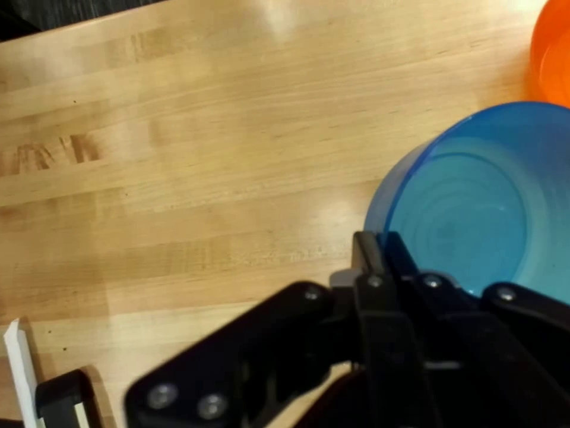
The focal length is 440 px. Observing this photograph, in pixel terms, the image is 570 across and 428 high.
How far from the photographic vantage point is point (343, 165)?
1.076 feet

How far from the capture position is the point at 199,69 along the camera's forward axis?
36.4cm

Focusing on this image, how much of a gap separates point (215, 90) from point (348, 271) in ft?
0.849

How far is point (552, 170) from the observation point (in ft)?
0.620

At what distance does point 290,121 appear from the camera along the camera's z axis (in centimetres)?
34.1

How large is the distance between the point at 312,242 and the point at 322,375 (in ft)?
0.687

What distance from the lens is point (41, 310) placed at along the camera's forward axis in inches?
15.04

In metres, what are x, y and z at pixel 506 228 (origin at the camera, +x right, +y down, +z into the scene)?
(0.107, 0.007, 0.206)

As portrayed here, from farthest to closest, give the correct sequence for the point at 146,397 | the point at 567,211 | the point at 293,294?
the point at 567,211 > the point at 293,294 > the point at 146,397

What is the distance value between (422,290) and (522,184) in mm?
112

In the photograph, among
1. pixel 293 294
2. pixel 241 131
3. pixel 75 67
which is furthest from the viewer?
pixel 75 67

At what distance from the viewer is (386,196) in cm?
17.2

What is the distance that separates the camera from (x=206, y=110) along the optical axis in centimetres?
35.9

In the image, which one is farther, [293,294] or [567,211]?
[567,211]

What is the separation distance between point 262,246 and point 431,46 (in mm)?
196

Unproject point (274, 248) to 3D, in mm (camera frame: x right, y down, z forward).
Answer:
(-8, 27, 336)

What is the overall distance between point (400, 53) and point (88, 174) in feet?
0.905

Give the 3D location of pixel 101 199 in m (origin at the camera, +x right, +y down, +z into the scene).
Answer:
(-0.155, -0.012, 0.376)

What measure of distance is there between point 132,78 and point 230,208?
14.6cm

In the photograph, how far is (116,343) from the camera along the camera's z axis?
1.185 ft

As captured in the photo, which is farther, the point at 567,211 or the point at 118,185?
the point at 118,185

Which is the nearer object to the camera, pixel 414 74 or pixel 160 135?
pixel 414 74

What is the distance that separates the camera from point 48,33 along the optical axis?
0.406m
